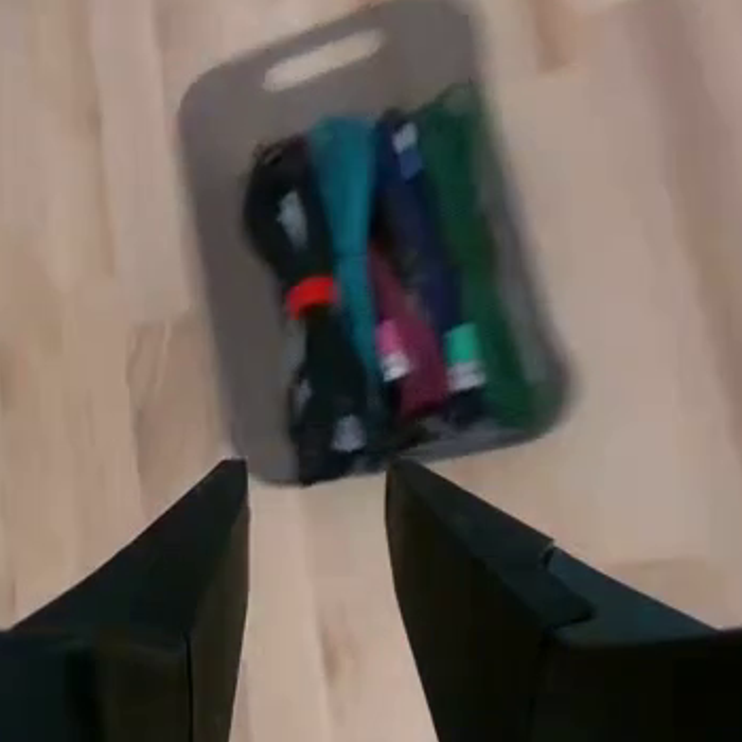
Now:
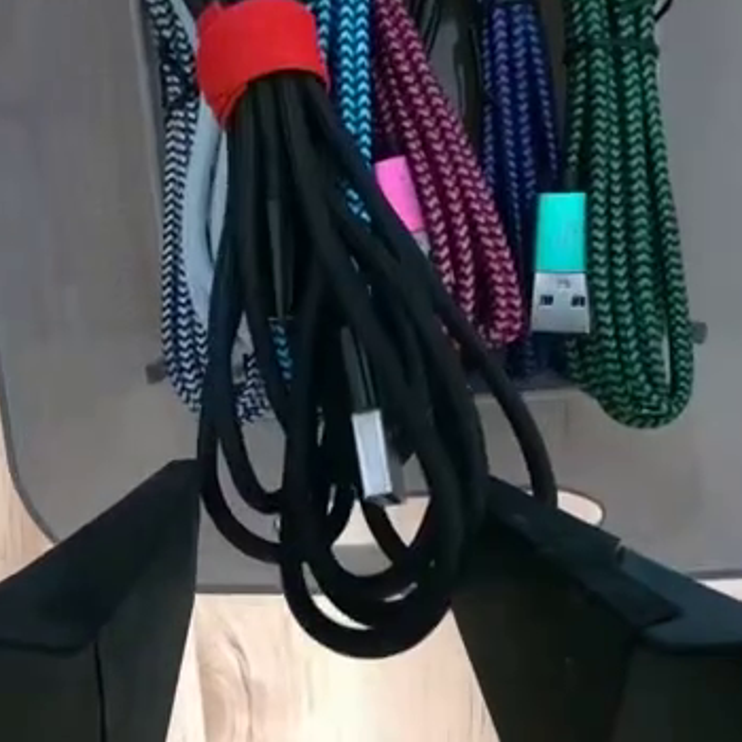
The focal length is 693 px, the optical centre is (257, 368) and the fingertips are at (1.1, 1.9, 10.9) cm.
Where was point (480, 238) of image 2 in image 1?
[423, 348]
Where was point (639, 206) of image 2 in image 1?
[496, 326]
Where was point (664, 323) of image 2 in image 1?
[516, 374]
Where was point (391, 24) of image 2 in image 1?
[382, 278]
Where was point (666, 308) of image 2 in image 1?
[516, 367]
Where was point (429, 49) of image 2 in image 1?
[406, 280]
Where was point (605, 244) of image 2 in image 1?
[484, 343]
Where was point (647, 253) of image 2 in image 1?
[503, 344]
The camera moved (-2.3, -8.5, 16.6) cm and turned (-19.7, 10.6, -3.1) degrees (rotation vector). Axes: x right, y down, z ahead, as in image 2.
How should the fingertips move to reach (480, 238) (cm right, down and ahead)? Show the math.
In image 1: (423, 348)
Lens distortion: small
With the camera's turn undone = (423, 348) rotated by (19.7, -10.6, 3.1) degrees = (305, 107)
Parallax in x = 305 − 480 = -175 px
Pixels from centre = 305 − 257 = 48 px
Depth = (focal length × move right − pixels from centre × move ahead) ÷ parallax = (693 × (-2.3) − 48 × 16.6) ÷ (-175) = (-1593.9 − 796.8) ÷ (-175) = -2390.7 ÷ (-175) = 13.7 cm
Right of the camera = (x − centre x) × depth ÷ focal length = (480 − 257) × 13.7 ÷ 693 = 4.4 cm
Down from the camera = (y − centre y) × depth ÷ focal length = (238 − 368) × 13.7 ÷ 693 = -2.6 cm
Offset = (right, down, depth) − fingertips = (4.4, -2.6, 13.7) − (1.1, 1.9, 10.9) = (3.3, -4.5, 2.8) cm
If I closed now, would that point be between the fingertips? no
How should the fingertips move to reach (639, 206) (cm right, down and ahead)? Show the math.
In image 1: (496, 326)
Lens distortion: small
With the camera's turn undone = (496, 326) rotated by (19.7, -10.6, 3.1) degrees = (380, 90)
Parallax in x = 380 − 639 = -259 px
Pixels from centre = 380 − 257 = 123 px
Depth = (focal length × move right − pixels from centre × move ahead) ÷ parallax = (693 × (-2.3) − 123 × 16.6) ÷ (-259) = (-1593.9 − 2041.8) ÷ (-259) = -3635.7 ÷ (-259) = 14.0 cm
Right of the camera = (x − centre x) × depth ÷ focal length = (639 − 257) × 14.0 ÷ 693 = 7.7 cm
Down from the camera = (y − centre y) × depth ÷ focal length = (206 − 368) × 14.0 ÷ 693 = -3.3 cm
Offset = (right, down, depth) − fingertips = (7.7, -3.3, 14.0) − (1.1, 1.9, 10.9) = (6.6, -5.2, 3.1) cm
If I closed now, would that point be between the fingertips? no
